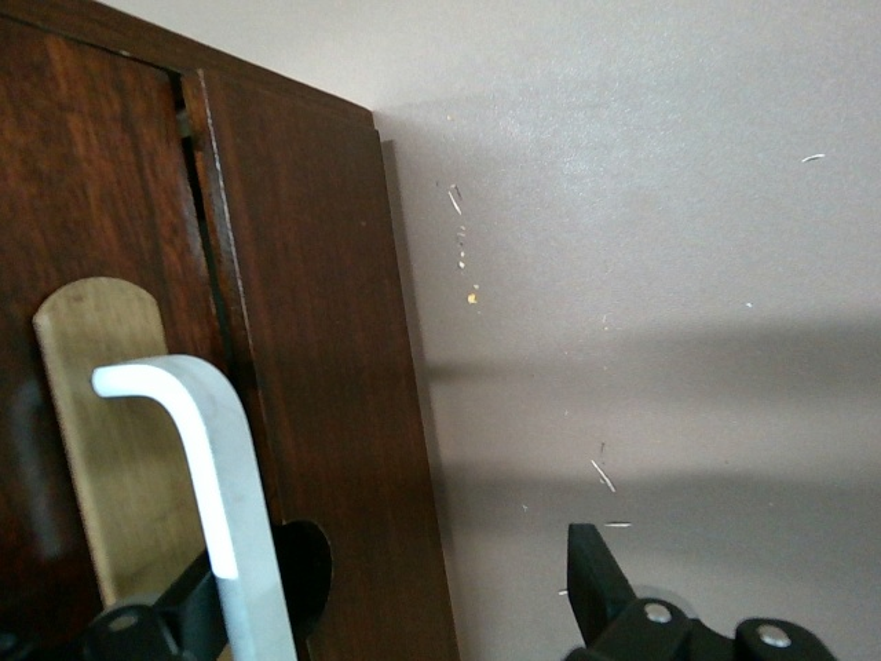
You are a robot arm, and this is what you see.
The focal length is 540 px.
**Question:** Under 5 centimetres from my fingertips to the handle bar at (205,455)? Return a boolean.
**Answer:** False

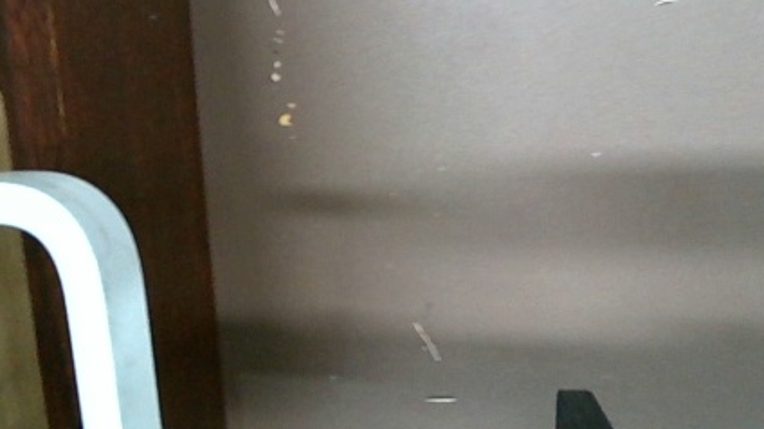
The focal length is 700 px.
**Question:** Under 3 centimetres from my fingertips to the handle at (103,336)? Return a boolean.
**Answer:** False

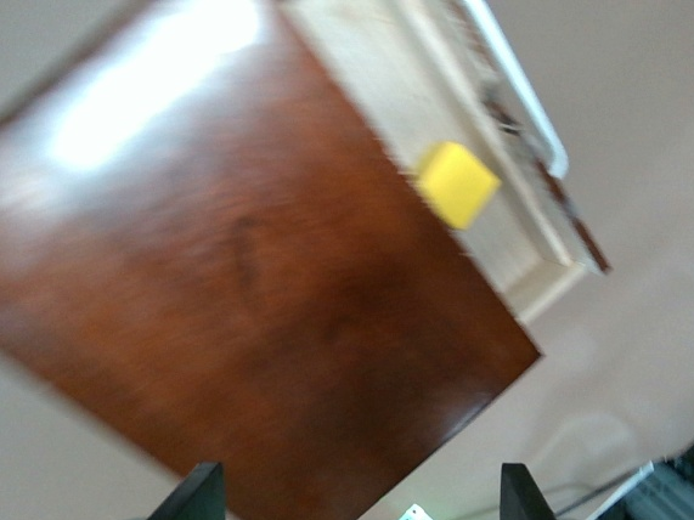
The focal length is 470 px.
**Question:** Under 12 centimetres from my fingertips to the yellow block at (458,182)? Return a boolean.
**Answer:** False

